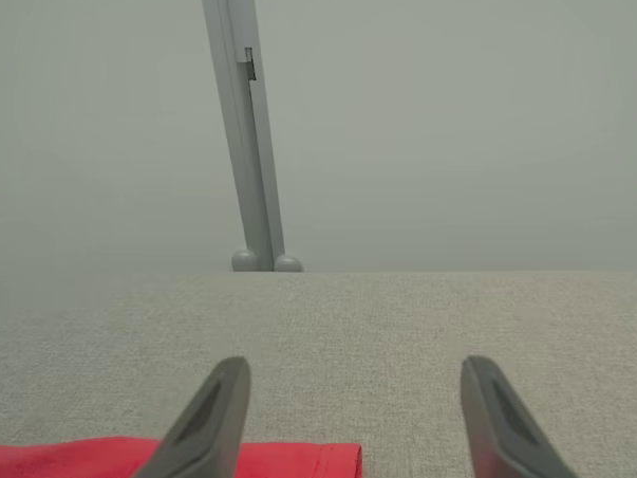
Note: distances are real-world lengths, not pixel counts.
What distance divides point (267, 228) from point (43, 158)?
318mm

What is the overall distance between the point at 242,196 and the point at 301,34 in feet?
0.724

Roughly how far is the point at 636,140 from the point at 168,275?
544 mm

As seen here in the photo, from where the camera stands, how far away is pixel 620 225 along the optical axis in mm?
653

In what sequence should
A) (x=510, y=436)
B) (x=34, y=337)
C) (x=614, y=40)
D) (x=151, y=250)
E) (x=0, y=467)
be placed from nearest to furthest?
(x=510, y=436)
(x=0, y=467)
(x=34, y=337)
(x=614, y=40)
(x=151, y=250)

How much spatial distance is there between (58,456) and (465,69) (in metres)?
0.561

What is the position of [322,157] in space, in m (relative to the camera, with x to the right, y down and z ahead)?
(0.005, -0.101, 0.683)

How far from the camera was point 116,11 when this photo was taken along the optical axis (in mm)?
664

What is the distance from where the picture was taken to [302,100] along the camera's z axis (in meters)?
0.660

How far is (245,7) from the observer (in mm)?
632

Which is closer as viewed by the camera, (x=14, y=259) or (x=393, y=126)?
(x=393, y=126)

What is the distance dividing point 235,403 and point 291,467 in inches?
4.75

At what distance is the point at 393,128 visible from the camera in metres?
0.653

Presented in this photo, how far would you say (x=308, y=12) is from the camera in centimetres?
61.9

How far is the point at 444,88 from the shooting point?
0.626 meters

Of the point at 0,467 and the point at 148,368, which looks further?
the point at 148,368

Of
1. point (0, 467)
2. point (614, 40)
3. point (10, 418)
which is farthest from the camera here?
point (614, 40)

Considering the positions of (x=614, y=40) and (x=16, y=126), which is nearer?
(x=614, y=40)

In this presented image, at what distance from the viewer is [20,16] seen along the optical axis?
2.234 feet

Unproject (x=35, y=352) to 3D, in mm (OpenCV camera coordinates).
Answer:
(-183, 73, 335)

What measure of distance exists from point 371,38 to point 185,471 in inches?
23.84

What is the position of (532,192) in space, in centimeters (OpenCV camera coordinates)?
(26.7, -5.7, 65.5)

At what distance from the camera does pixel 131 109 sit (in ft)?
2.326
